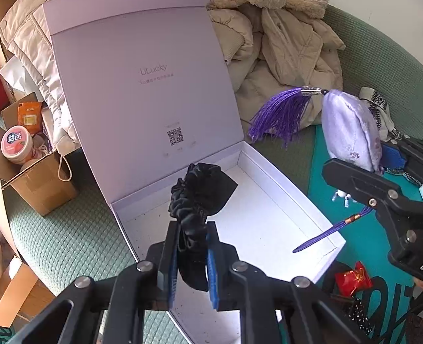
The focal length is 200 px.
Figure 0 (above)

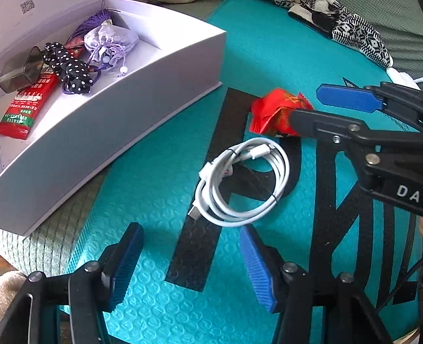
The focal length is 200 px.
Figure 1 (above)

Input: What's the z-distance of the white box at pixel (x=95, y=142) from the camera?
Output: 11.4 cm
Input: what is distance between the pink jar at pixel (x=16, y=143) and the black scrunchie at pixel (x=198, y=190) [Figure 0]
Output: 28.3 cm
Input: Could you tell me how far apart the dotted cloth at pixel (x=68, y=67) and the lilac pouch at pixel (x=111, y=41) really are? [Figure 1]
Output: 5.3 cm
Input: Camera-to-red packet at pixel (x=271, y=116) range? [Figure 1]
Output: 14.8 cm
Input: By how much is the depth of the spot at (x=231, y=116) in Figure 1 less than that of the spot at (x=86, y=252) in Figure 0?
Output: 5.9 cm
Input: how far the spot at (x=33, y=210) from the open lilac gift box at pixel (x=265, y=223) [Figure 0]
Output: 39.0 cm
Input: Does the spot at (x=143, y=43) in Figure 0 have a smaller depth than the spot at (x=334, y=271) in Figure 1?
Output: nope
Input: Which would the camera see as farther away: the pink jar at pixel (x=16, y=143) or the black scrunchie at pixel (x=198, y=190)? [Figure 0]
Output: the pink jar
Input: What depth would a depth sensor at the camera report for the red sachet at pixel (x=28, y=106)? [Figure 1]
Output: 13.6 cm
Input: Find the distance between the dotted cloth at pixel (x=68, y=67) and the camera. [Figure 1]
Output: 14.1 cm
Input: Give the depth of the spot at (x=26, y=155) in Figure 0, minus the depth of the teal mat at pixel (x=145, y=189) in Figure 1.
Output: 6.8 cm
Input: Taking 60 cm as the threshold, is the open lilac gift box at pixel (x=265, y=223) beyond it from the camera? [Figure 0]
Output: nope
